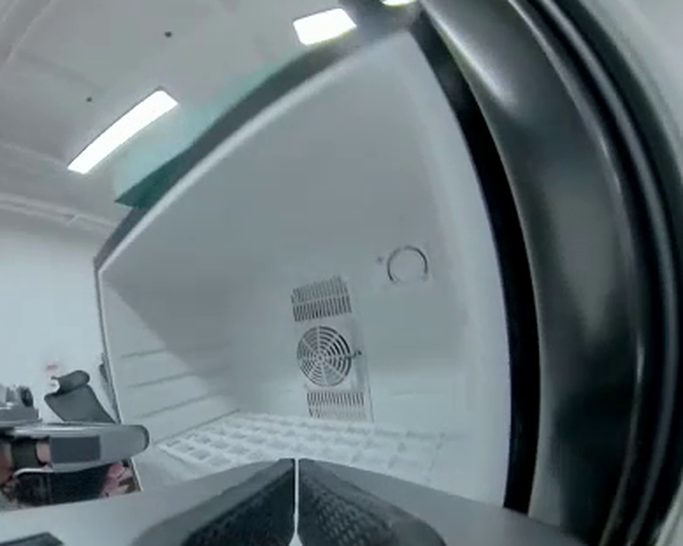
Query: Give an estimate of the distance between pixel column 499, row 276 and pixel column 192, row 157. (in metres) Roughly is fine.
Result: Roughly 0.18 m.
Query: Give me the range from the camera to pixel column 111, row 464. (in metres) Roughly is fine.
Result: It's about 0.12 m away.
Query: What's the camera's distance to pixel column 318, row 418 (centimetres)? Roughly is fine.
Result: That's 33 cm.
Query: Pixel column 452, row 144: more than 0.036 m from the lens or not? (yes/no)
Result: yes
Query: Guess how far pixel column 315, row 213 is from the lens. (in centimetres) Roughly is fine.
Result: Its depth is about 24 cm.
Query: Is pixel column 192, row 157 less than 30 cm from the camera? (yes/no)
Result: yes
